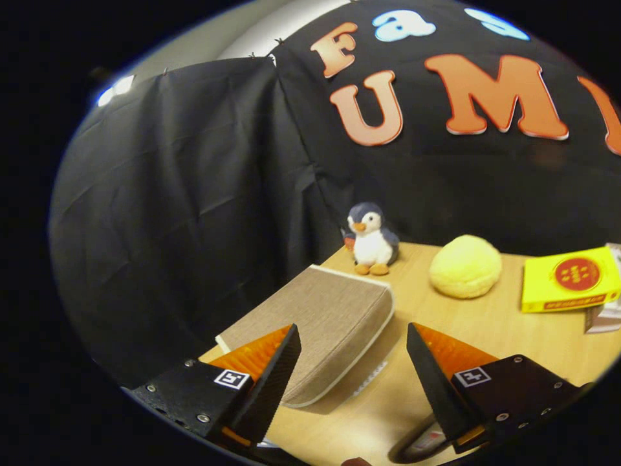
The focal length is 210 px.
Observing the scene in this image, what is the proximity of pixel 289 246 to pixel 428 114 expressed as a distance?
37.25 inches

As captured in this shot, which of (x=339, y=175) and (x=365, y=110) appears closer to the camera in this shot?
(x=365, y=110)

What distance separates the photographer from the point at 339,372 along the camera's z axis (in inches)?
9.59

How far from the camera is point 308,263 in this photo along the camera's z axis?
3.837 feet

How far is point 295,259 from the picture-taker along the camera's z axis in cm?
114.6

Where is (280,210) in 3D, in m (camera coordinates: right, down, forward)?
(-0.160, -0.132, 1.098)

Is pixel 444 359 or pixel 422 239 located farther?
pixel 422 239

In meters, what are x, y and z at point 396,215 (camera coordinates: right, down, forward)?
(0.366, -0.091, 0.859)

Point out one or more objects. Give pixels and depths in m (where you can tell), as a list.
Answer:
- black cloth wall (182, 194): 0.798 m
- storage box (317, 324)
- yellow carton (570, 280)
- wooden table (519, 336): 0.203 m
- little plush penguin (371, 239): 0.622 m

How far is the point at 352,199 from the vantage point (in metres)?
1.05

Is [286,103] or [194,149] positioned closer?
[194,149]

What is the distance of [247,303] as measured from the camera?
94.6cm

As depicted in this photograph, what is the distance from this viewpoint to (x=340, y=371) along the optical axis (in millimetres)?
244

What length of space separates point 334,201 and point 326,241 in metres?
0.26

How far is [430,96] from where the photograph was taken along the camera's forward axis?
0.45m

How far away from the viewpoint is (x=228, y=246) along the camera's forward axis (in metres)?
0.92

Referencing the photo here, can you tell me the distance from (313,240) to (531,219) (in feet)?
3.39

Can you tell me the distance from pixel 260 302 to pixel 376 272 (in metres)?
0.65
